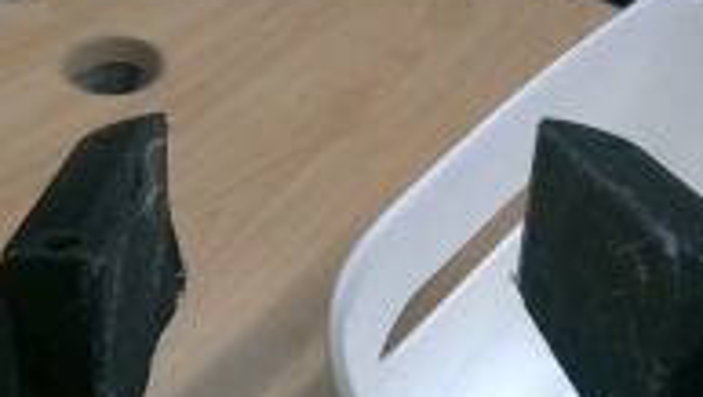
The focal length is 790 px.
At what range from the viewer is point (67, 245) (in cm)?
7.2

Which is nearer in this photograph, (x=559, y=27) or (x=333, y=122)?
(x=333, y=122)

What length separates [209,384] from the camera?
0.892ft

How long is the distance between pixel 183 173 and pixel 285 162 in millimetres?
46

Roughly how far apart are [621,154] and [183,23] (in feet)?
1.162

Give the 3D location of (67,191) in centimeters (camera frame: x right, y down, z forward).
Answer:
(-3.0, -0.1, 8.2)

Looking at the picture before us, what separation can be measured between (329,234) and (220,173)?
57 mm

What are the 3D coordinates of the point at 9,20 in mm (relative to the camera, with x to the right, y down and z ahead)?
(-180, -94, 396)

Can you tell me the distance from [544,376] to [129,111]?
0.705 ft

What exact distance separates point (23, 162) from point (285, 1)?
0.596ft

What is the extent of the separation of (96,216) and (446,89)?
0.344 m

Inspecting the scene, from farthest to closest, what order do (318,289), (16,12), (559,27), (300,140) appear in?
(559,27), (16,12), (300,140), (318,289)

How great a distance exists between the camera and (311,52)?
0.413 m

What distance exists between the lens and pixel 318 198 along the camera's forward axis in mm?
341

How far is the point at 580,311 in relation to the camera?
9.5 centimetres

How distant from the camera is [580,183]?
3.72 inches

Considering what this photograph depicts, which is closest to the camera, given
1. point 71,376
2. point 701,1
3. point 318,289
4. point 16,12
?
point 71,376

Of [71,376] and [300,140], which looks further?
[300,140]

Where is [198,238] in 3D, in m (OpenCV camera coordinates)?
(-0.062, 0.016, 0.315)

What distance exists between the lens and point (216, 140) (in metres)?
0.357

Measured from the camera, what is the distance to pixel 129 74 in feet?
1.247

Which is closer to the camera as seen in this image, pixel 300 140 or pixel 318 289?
pixel 318 289

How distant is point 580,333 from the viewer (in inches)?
3.76
